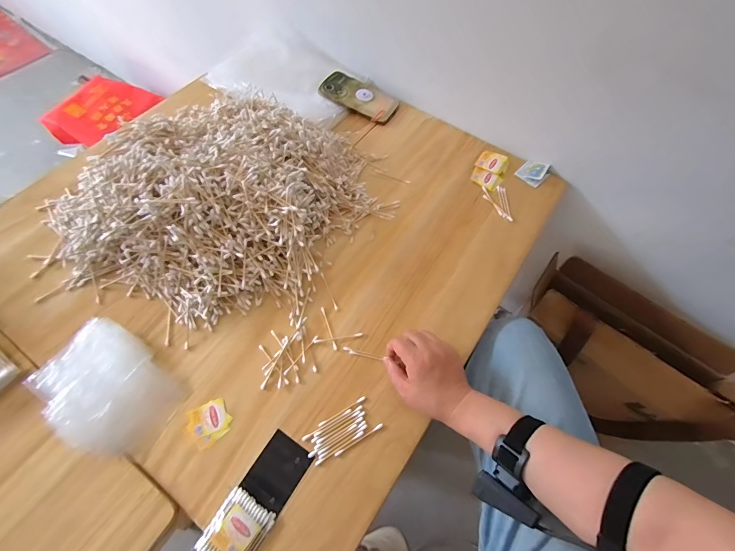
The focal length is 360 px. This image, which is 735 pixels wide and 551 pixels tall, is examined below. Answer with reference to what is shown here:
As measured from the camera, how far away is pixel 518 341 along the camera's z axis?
522 millimetres

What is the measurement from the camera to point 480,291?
582 millimetres

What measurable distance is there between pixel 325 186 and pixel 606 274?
0.59m

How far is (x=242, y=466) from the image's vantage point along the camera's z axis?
460 millimetres

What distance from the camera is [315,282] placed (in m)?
0.57

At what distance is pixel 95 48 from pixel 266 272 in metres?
1.54

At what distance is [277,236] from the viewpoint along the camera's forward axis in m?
0.55

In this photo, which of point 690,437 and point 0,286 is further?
point 690,437

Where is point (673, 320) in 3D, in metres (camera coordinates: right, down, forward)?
(0.593, 0.086, 0.705)

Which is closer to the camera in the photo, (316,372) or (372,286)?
(316,372)

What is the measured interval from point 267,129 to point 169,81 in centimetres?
99.3

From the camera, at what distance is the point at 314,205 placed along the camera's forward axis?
594 millimetres

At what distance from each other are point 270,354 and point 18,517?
0.32 metres

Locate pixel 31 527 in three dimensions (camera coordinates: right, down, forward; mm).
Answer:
(-380, 285, 413)

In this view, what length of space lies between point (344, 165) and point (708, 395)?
2.490 feet

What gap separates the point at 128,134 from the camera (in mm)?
580

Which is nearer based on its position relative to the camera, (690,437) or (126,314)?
(126,314)

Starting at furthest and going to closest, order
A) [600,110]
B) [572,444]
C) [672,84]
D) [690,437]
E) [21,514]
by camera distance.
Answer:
[690,437] > [600,110] > [672,84] > [21,514] > [572,444]

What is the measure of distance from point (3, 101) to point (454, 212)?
1.87 metres

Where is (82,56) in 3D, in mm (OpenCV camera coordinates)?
(-1202, -923, 1538)

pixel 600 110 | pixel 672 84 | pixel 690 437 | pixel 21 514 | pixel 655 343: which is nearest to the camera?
pixel 21 514

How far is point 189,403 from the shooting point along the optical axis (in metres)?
0.48

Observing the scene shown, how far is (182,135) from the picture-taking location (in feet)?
1.97
